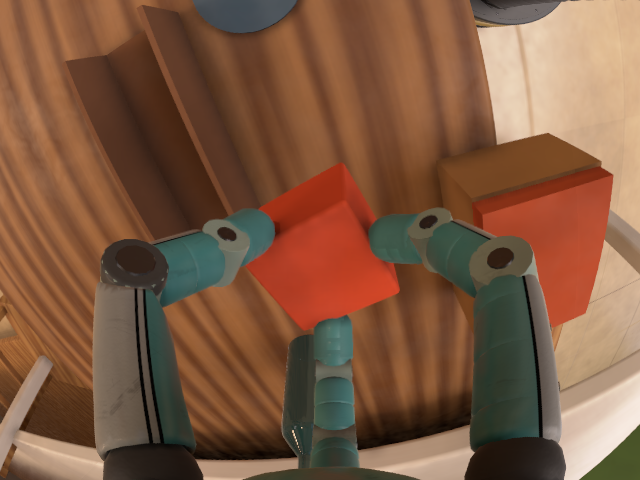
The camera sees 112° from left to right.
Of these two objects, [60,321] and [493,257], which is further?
[60,321]

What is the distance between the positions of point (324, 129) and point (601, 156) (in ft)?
4.660

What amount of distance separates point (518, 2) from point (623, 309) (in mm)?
2187

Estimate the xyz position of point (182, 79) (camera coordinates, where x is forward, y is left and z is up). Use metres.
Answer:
(0.220, 0.107, 0.125)

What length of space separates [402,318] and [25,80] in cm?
57.2

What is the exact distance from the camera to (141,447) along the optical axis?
0.136 ft

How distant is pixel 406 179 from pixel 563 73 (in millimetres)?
1103

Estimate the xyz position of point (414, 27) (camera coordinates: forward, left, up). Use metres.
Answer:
(0.241, -0.084, 0.189)

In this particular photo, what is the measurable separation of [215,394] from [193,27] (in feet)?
1.851

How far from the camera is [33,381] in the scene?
84.3 centimetres

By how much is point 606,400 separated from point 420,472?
36.8cm

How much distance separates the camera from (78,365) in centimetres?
52.1

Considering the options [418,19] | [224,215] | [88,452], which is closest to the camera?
[418,19]

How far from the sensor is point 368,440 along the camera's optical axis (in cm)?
64.1

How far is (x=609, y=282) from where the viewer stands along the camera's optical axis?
1389mm

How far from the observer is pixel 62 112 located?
269mm

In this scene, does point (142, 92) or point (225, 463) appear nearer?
point (142, 92)

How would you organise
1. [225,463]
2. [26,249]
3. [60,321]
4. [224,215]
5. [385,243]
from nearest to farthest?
[385,243] → [224,215] → [26,249] → [60,321] → [225,463]

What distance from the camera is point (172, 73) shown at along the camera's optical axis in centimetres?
20.5

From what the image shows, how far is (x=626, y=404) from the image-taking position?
0.422m

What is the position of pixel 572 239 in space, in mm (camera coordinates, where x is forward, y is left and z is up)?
(229, -221, 0)

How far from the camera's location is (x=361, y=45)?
25.2 centimetres

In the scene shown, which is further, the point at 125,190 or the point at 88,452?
the point at 88,452
